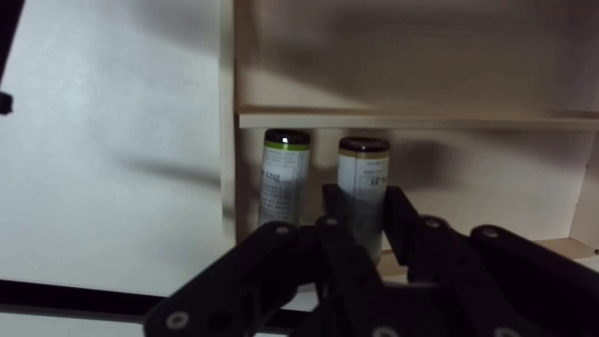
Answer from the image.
Tell me the distance from the viewpoint to the spot at pixel (488,132).
1: 2.4 in 2: 1.3 in 3: 8.4 in 4: 4.5 in

3: 8.4 in

In this picture, how far from the camera is the gold-banded bottle seen at (364,186)?
1: 4.0 in 2: 2.7 in 3: 1.8 in 4: 5.9 in

4: 5.9 in

Which of these is closer to the viewer: the spot at pixel (372,59) or the spot at pixel (379,289)?
1: the spot at pixel (372,59) 2: the spot at pixel (379,289)

2: the spot at pixel (379,289)

What is the distance between the spot at pixel (210,171) and the green-banded bottle seen at (283,183), measured point to point?
1: 1.7 in 2: 0.4 in 3: 0.8 in 4: 3.6 in

1: 1.7 in

From this vantage point, how far off is the spot at pixel (27,322)?
1: 7.1 in 2: 2.0 in 3: 13.6 in 4: 3.7 in

1: 7.1 in

Could you work out the distance between the gold-banded bottle seen at (364,186) and the spot at pixel (27,322)?
1: 7.4 in 2: 16.9 in 3: 11.2 in

1: 7.4 in

